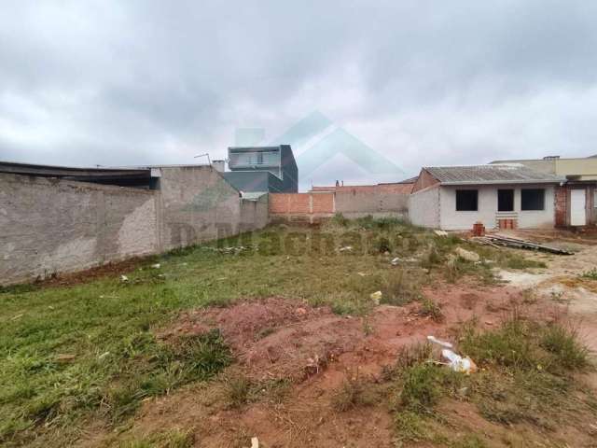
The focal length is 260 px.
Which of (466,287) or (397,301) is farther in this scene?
(466,287)

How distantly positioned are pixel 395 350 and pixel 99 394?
2413 millimetres

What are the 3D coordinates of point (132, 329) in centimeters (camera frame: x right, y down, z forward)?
(-183, 117, 293)

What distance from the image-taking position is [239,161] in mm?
31969

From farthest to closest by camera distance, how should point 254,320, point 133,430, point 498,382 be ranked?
point 254,320, point 498,382, point 133,430

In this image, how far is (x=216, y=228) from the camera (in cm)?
1129

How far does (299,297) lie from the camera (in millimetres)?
3955

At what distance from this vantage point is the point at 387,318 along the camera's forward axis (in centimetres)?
326

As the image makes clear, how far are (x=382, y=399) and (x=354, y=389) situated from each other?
0.22 meters

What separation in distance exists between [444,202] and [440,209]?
37cm

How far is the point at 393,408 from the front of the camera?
5.71 feet

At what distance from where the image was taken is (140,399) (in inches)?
74.7

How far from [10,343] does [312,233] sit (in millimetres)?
11088

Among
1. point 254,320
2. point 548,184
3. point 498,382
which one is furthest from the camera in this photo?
point 548,184

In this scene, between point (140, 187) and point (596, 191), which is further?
point (596, 191)

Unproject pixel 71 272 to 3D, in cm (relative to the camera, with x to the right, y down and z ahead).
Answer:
(-479, 101, 558)

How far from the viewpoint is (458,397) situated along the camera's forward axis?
1854mm

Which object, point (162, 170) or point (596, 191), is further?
point (596, 191)

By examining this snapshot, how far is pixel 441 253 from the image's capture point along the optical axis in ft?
24.4

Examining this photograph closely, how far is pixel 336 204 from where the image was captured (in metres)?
17.3

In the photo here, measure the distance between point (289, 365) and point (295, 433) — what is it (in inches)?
26.2

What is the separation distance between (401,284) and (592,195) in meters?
15.1

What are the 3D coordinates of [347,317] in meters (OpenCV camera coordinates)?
(0.60, 1.14, 3.23)
